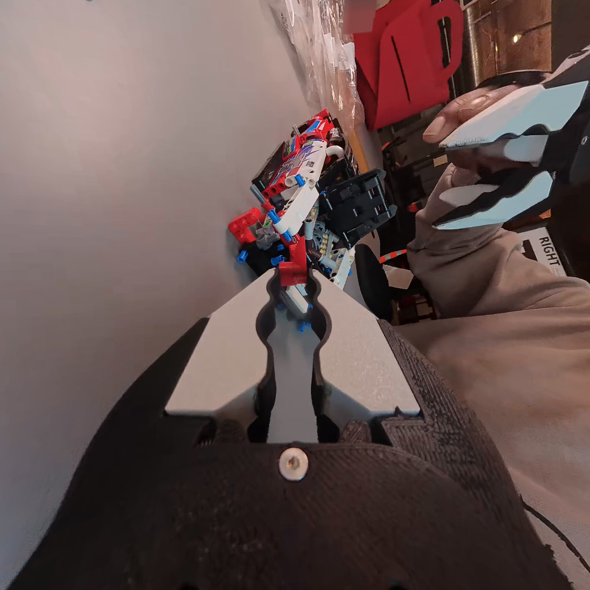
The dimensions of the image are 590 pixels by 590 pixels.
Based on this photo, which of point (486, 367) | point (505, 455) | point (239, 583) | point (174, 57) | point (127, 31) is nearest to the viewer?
point (239, 583)

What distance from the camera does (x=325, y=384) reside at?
2.79 inches

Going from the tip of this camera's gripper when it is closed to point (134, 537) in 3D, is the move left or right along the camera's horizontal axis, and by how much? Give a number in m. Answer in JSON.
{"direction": "left", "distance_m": 0.027}

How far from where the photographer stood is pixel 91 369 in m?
0.087

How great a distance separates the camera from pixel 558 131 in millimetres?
169

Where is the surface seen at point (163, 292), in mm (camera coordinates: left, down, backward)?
(62, -1, -117)

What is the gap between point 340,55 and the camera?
1.533ft

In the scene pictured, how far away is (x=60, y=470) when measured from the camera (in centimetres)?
7.5

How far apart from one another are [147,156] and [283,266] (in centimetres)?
8.9

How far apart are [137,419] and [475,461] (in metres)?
0.079

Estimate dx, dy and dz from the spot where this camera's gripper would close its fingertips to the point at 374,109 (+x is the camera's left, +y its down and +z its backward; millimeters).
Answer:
(-272, -617, -692)

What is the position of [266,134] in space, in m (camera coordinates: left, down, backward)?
(0.029, -0.163, -0.251)

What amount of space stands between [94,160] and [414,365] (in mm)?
147

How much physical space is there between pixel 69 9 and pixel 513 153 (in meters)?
0.294

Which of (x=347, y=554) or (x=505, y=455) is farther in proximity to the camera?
(x=505, y=455)

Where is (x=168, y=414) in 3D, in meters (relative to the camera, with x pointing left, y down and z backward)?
(0.032, 0.030, -0.063)

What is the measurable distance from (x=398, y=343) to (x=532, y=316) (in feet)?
1.268

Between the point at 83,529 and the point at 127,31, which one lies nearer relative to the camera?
the point at 83,529

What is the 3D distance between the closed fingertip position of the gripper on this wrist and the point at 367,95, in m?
0.982

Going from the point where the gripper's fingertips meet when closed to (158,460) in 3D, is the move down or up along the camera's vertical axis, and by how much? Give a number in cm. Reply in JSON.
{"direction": "down", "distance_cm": 5.0}

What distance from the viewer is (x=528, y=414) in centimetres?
26.1

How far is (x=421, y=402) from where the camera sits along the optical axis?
66 mm

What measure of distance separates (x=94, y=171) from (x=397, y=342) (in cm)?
13.8

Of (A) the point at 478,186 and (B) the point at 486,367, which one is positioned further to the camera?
(B) the point at 486,367

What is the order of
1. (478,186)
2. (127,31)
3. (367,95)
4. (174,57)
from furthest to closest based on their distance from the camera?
(367,95) → (478,186) → (174,57) → (127,31)

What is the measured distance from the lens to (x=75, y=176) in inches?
3.80

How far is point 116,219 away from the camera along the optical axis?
106 mm
